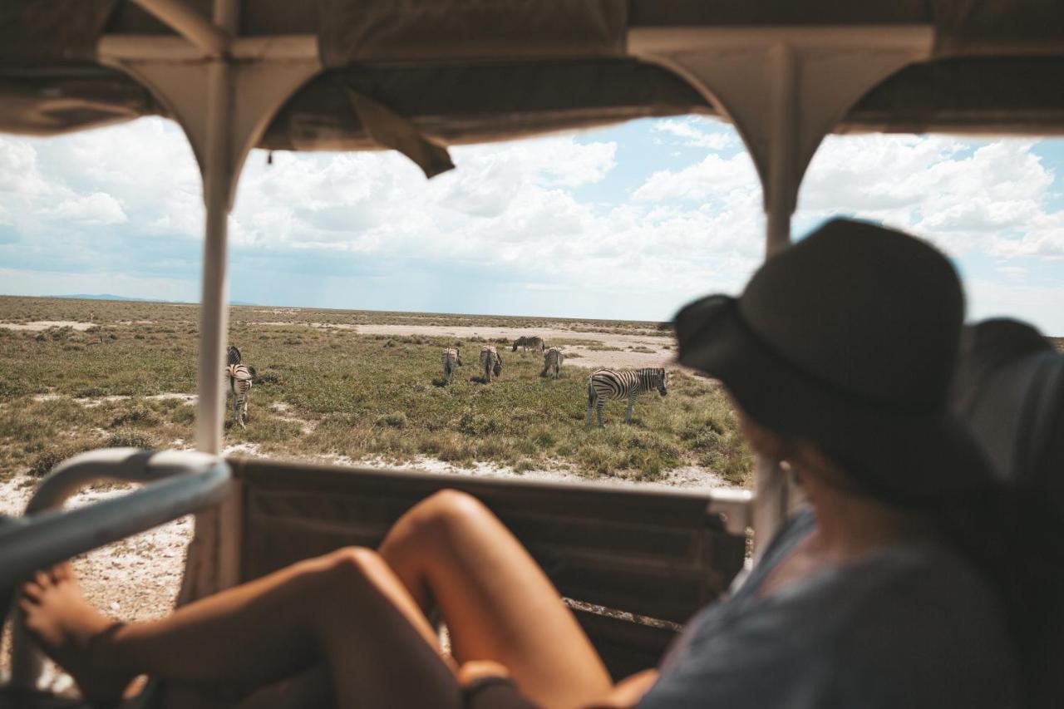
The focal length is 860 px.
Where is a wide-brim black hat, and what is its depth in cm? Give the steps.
Position in the image: (849, 356)
Opposite edges: (751, 279), (992, 475)
Apparent size = sqrt((992 - 751)**2 + (475 - 279)**2) = 311 px
True size ~ 26.1 cm
Distance from the camera = focal length * true size / apparent size = 860 * 26.1 / 311 = 72.2 cm
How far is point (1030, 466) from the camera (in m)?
0.811
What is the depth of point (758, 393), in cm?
75.3
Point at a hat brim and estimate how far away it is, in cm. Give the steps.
Position in the image: (830, 410)
Opposite edges: (675, 325), (981, 489)
Apparent size = sqrt((981 - 675)**2 + (489 - 325)**2) = 347 px
True size ~ 29.1 cm
Distance from the camera = focal length * true size / apparent size = 860 * 29.1 / 347 = 72.1 cm
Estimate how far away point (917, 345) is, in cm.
71.0
